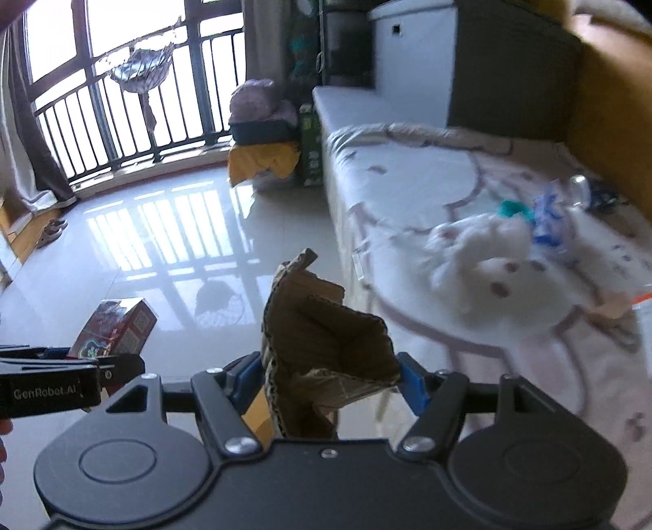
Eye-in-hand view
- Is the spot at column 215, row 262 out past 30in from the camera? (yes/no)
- yes
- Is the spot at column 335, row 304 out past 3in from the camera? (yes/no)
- yes
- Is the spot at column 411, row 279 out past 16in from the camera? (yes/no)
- no
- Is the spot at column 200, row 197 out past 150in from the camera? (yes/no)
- no
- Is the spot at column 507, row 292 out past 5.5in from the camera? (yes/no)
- yes
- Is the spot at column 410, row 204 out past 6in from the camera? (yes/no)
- yes
